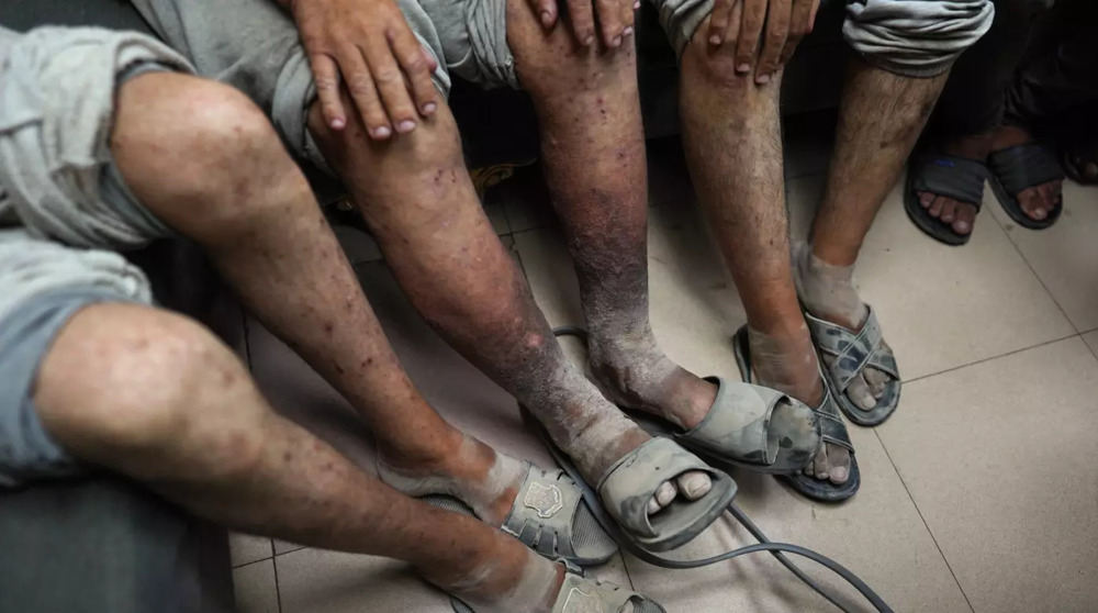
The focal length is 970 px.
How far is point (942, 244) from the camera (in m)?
1.356
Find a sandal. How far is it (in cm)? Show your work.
Pixel: (549, 517)
Opposite edges: (422, 496), (617, 546)
Size in the image = sqrt((617 - 422)^2 + (546 - 496)^2) = 201 px
Actual size: about 21.7 cm
Depth = focal length * actual size / size in the image = 970 * 21.7 / 201 = 104.7 cm
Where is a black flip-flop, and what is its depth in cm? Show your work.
Pixel: (827, 428)
Opposite edges: (741, 327), (849, 497)
Size in the image = sqrt((849 - 741)^2 + (497 - 327)^2) = 201 px
Actual size: about 23.3 cm
Depth = focal length * actual size / size in the image = 970 * 23.3 / 201 = 112.4 cm
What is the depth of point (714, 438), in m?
1.053
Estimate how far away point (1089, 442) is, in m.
1.197
